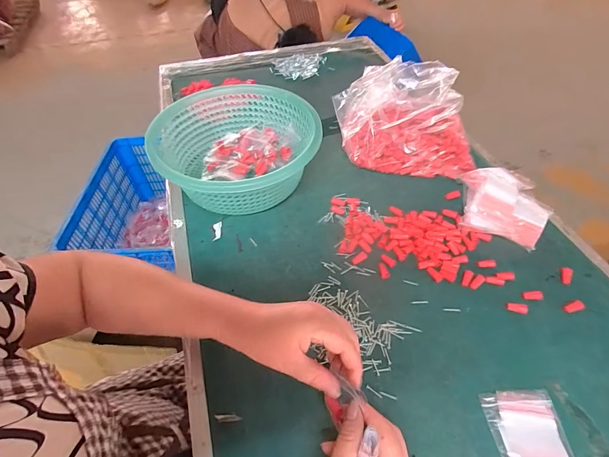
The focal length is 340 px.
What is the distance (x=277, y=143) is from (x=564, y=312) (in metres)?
0.543

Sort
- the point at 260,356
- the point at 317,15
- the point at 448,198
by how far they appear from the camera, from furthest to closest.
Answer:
the point at 317,15, the point at 448,198, the point at 260,356

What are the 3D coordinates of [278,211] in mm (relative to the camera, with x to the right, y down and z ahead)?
(-46, -29, 580)

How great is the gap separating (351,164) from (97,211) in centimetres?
113.0

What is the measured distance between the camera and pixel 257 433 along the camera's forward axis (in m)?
0.360

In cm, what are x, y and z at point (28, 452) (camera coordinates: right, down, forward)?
(-16.5, 13.4, 20.1)

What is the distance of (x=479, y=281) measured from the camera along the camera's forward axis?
1.545 feet

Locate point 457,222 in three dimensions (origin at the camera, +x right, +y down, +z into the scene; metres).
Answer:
(0.245, -0.010, 0.539)

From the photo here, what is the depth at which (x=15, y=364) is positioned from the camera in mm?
232

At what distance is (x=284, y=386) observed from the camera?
38.7 centimetres

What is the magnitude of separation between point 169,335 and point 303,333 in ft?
0.477

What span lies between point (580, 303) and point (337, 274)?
1.059ft

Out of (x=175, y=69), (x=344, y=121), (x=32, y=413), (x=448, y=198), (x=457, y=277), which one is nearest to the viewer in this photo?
(x=32, y=413)

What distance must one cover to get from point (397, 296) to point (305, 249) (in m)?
0.152

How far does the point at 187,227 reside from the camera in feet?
1.811

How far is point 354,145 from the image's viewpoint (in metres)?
0.650

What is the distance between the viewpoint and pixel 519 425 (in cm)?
34.9

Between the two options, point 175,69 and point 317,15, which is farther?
point 317,15

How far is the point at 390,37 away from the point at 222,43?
75.5cm

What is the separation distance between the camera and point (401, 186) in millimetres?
599

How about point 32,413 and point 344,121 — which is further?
point 344,121

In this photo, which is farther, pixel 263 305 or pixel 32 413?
pixel 263 305

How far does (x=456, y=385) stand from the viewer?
0.386 m
